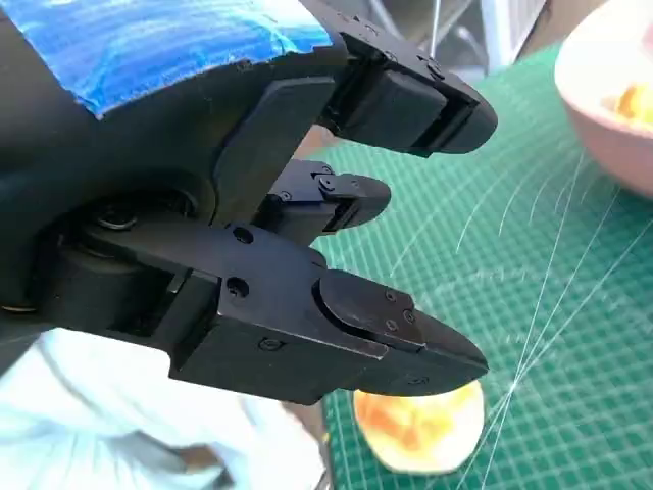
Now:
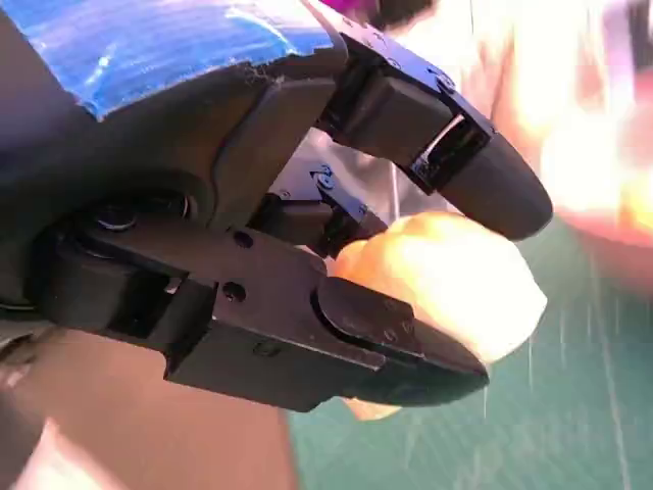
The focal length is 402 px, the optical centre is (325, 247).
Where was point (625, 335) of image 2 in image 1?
[594, 188]
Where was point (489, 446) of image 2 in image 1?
[458, 258]
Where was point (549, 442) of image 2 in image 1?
[503, 259]
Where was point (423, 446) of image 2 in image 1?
[409, 254]
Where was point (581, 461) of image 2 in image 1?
[520, 273]
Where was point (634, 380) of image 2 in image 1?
[584, 222]
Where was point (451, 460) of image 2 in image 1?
[427, 265]
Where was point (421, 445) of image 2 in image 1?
[407, 254]
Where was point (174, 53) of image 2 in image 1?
moved
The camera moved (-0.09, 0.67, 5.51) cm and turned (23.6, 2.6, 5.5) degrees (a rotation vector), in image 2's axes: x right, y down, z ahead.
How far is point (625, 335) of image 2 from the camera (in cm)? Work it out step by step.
Match in image 1: (594, 188)
Lens distortion: small
Corrected for the turn = (594, 188) rotated by (-23.6, -2.6, -5.5) degrees = (573, 331)
Disparity in x = 573 − 625 = -52 px
Pixels from centre = 573 − 325 = 248 px
Depth = (focal length × move right − pixels from centre × move ahead) / disparity = (402 × (-0.09) − 248 × 5.51) / (-52) = (-36.18 − 1366.48) / (-52) = -1402.66 / (-52) = 27.0 cm
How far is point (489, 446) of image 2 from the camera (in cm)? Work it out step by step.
Match in image 1: (458, 258)
Lens distortion: small
Corrected for the turn = (458, 258) rotated by (-23.6, -2.6, -5.5) degrees = (458, 420)
Disparity in x = 458 − 489 = -31 px
Pixels from centre = 458 − 325 = 133 px
Depth = (focal length × move right − pixels from centre × move ahead) / disparity = (402 × (-0.09) − 133 × 5.51) / (-31) = (-36.18 − 732.83) / (-31) = -769.01 / (-31) = 24.8 cm
